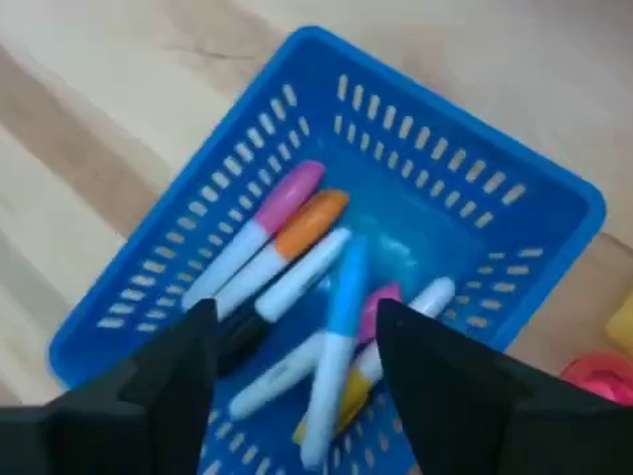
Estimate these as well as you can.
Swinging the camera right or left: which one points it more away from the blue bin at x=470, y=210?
left
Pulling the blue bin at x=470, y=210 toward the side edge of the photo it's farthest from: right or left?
left
